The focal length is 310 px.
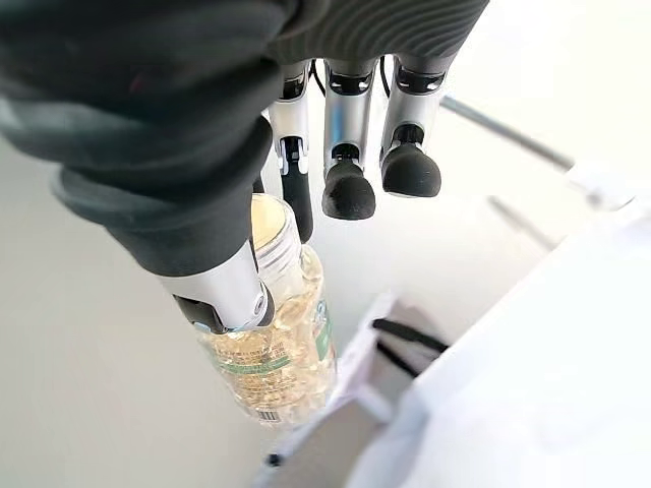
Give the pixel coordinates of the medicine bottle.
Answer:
[276,347]

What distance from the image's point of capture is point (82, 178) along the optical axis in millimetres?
40
